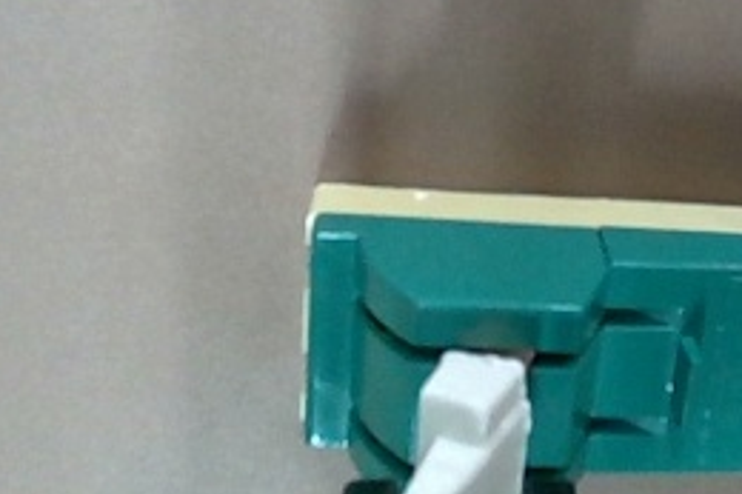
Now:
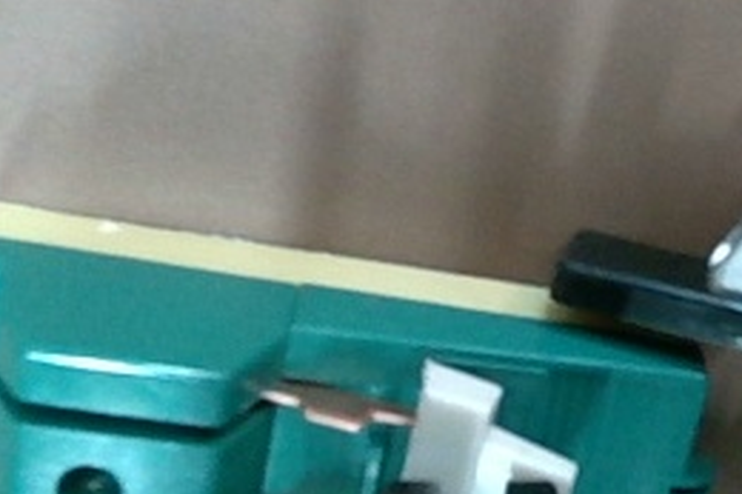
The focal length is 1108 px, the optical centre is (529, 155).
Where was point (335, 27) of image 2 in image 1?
[596, 0]
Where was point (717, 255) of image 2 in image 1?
out of view
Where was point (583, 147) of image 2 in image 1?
out of view
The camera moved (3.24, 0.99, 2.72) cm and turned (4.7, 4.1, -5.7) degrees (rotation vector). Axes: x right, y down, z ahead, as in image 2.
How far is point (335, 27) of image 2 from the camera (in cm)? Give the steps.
Match in image 1: (596, 0)
Lens distortion: small
Without the rotation = (596, 0) rotated by (-4.7, -4.1, 5.7) degrees = (527, 95)
Shift in x = 527 - 335 = 192 px
Pixels from centre = 527 - 529 = -2 px
Depth = (focal length * move right - pixels from centre * move ahead) / shift = (1108 * 3.24 - (-2) * 2.72) / 192 = (3589.92 - (-5.44)) / 192 = 3595.36 / 192 = 18.7 cm
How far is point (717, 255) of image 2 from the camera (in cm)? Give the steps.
Match in image 1: out of view, so can't triangulate
Estimated depth ≈ 18.5 cm
